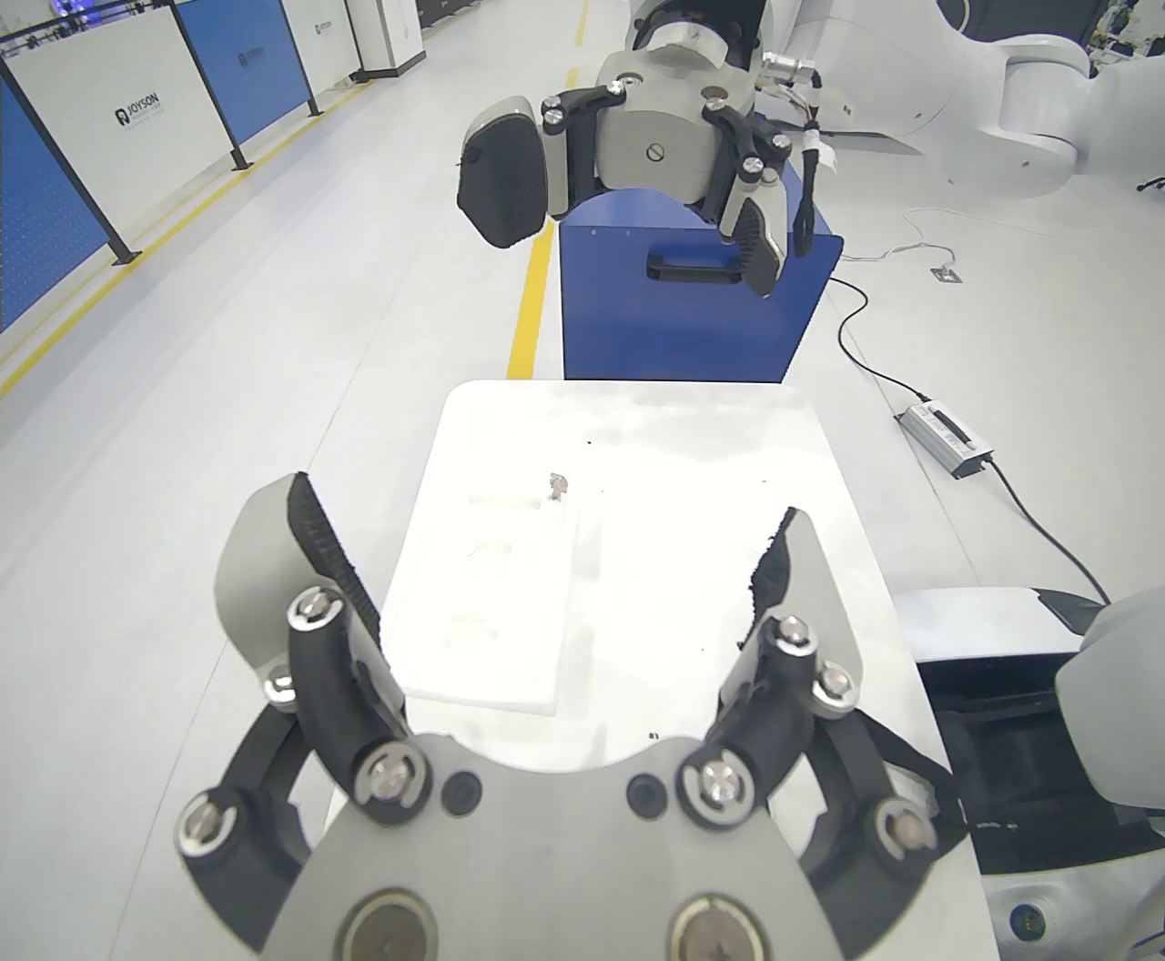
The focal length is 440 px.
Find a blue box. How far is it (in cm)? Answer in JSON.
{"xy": [691, 301], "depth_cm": 68.8}
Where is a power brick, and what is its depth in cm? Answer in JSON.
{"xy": [945, 437], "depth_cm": 133.1}
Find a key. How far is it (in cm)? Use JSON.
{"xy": [555, 482], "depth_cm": 57.0}
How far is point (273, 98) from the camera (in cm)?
346.5
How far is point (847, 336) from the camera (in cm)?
175.5
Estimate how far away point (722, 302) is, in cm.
68.2
